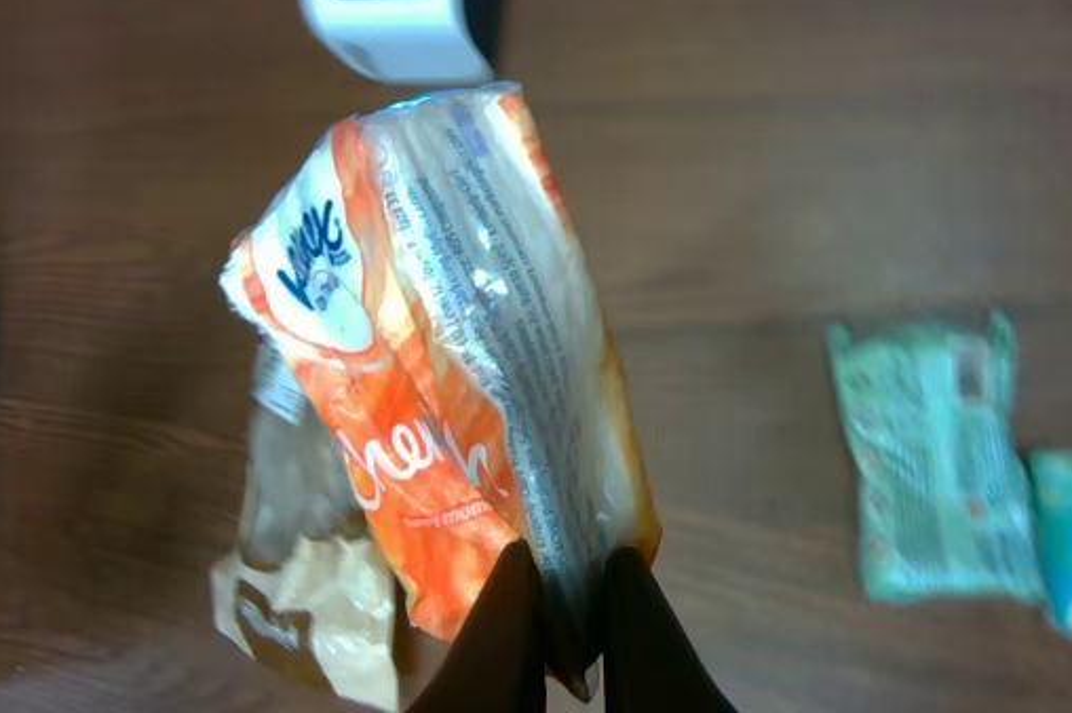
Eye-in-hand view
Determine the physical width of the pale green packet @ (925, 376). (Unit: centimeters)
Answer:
About 6.3 cm
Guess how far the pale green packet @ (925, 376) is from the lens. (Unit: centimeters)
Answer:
About 30.1 cm
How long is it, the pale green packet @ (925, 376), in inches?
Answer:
About 4.6 in
